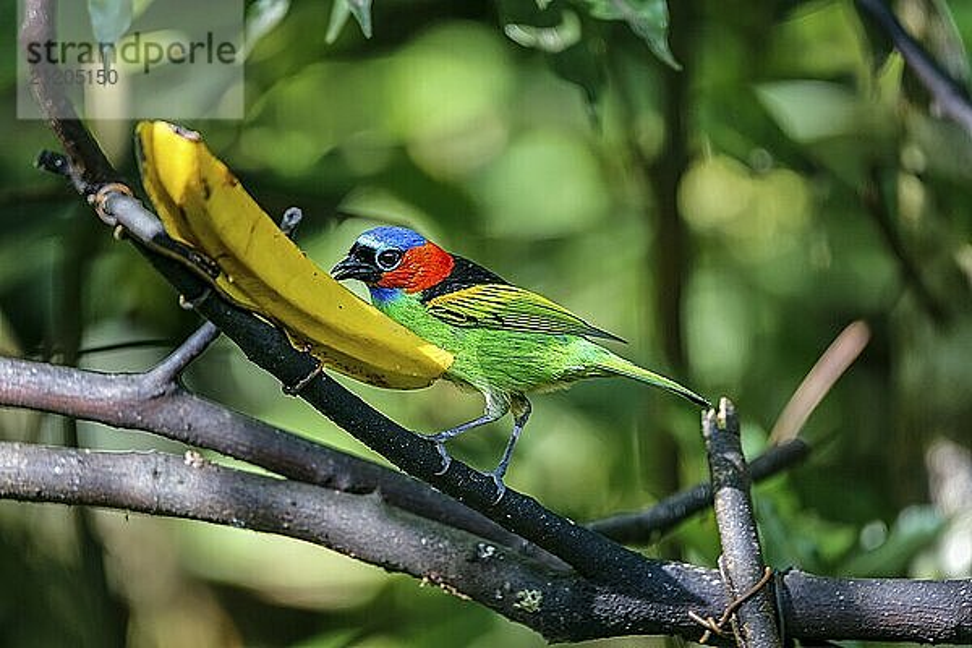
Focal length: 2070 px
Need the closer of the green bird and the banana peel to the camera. banana peel
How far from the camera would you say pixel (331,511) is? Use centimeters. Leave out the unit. 81.4
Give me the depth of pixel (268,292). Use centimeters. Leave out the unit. 60.2
